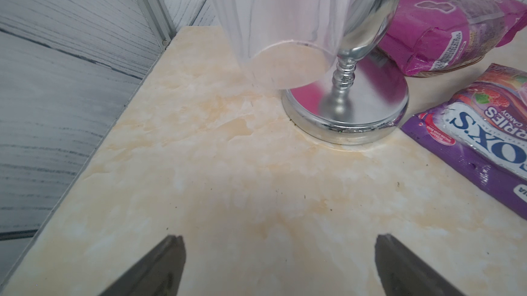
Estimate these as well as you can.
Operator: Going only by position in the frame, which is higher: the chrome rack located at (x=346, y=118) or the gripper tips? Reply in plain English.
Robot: In the frame, the chrome rack located at (x=346, y=118) appears higher than the gripper tips.
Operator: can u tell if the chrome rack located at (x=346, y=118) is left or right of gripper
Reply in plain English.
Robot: My answer: right.
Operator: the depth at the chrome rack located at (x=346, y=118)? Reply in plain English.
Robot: Somewhere near 19.6 centimeters.
